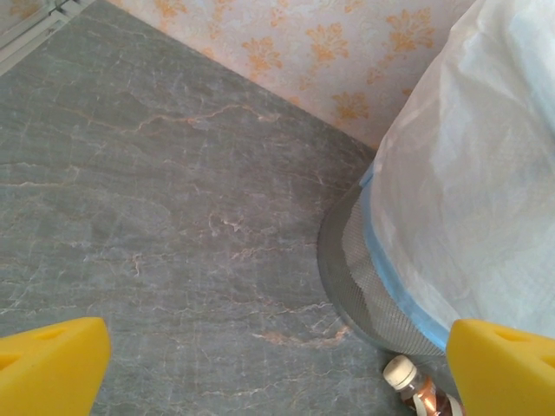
[INFO] lens-to-point (461, 141) distance: 189 mm
[INFO] the pale-capped bottle @ (406, 377) distance to camera: 341 mm
[INFO] point (254, 234) distance from viewpoint: 385 mm
[INFO] the bin @ (364, 286) depth: 321 mm
[INFO] point (127, 181) depth estimate: 360 mm
[INFO] camera range to point (418, 388): 337 mm
